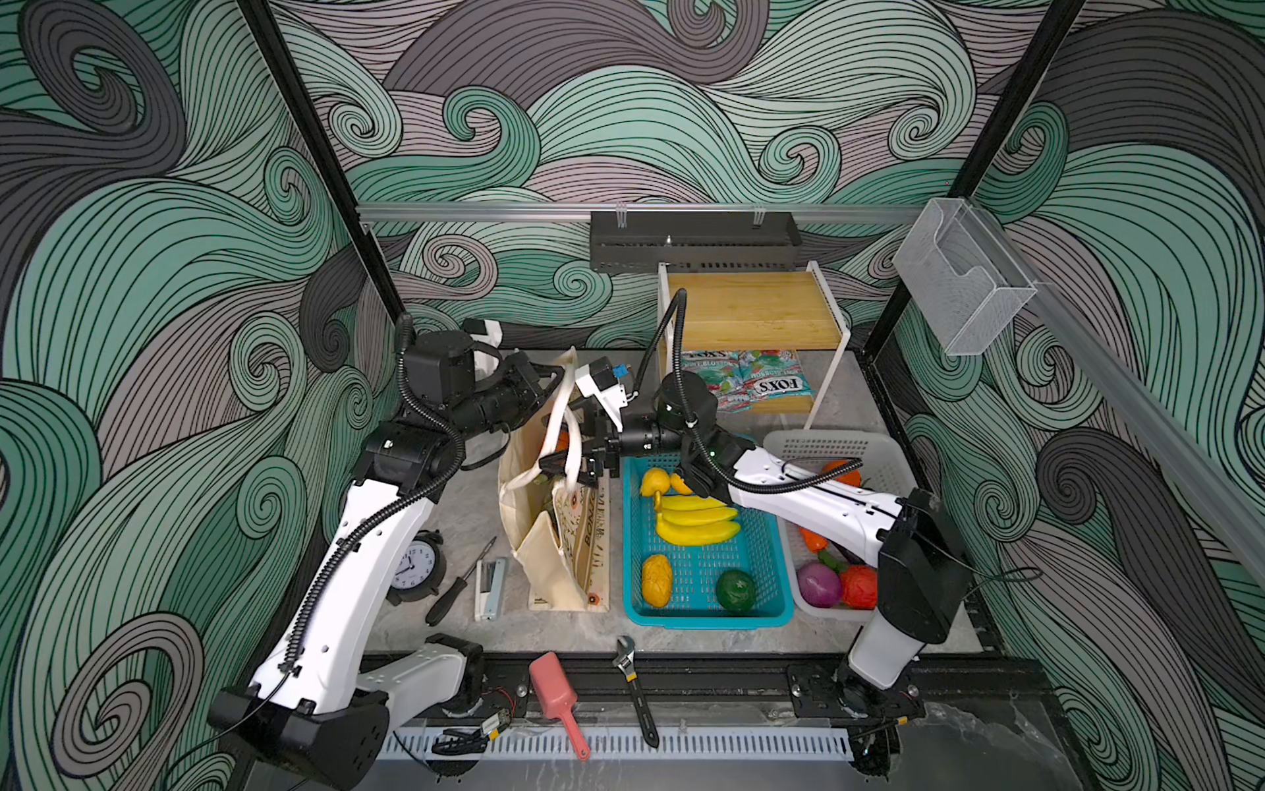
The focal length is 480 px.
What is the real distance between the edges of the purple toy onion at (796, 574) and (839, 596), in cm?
7.5
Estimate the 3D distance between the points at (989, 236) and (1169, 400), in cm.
37.4
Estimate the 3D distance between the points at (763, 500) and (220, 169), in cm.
85.8
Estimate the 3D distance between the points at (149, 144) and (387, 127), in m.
0.37
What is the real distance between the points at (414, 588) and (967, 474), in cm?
106.0
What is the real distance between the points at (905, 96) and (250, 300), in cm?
112.0
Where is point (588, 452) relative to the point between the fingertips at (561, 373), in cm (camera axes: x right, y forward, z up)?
4.5, -10.2, -9.8
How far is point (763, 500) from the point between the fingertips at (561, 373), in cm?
31.5
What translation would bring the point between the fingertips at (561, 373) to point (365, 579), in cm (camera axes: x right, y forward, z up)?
-13.2, -27.0, -18.4
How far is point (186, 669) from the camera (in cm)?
62.2
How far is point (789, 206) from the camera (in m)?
0.97
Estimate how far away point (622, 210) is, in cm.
94.7
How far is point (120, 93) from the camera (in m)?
0.54
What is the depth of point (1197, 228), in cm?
56.8
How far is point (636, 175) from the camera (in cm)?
91.9
